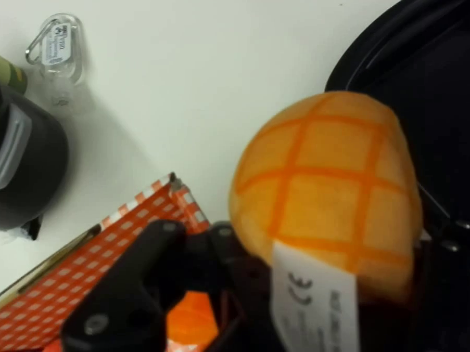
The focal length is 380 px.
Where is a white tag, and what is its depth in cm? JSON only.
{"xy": [315, 300], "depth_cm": 8.8}
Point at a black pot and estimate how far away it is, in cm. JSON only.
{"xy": [44, 165], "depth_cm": 28.8}
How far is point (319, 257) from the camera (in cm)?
9.6
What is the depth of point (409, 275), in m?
0.099
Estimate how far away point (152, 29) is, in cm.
34.1
